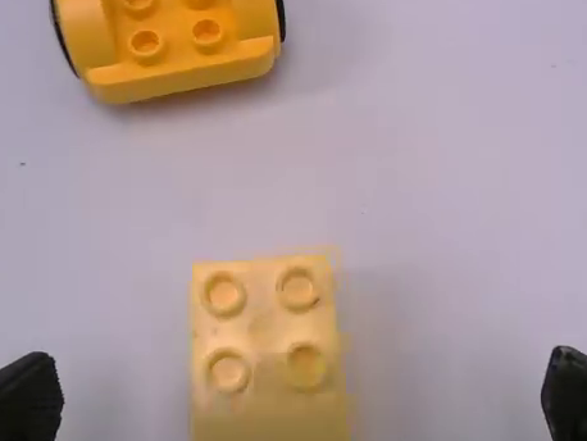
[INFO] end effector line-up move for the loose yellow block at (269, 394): 0.2 inches to the left, 0.3 inches down
